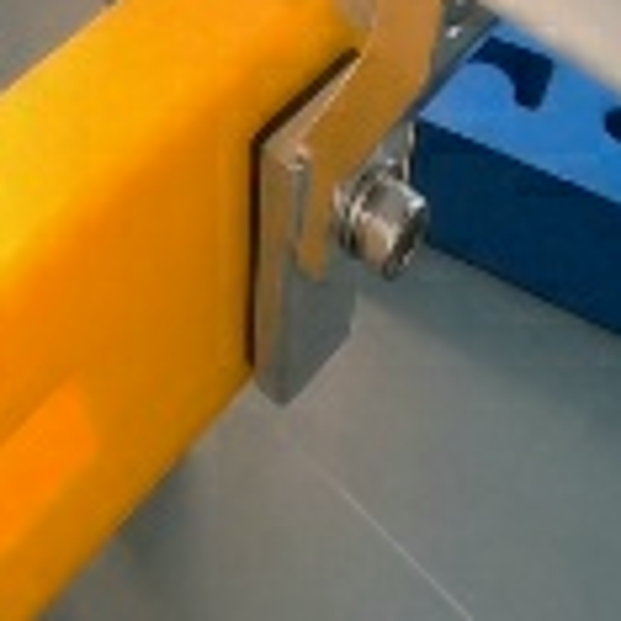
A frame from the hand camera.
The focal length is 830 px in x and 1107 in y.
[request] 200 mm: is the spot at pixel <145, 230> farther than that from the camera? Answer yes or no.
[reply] no
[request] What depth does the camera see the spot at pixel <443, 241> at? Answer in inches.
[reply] 15.8
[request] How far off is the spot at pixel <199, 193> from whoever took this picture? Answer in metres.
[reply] 0.129
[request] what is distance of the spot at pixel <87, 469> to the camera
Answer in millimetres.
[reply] 135
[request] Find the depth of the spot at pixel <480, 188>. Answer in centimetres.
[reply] 37.8
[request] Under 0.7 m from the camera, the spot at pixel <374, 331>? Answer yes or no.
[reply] yes
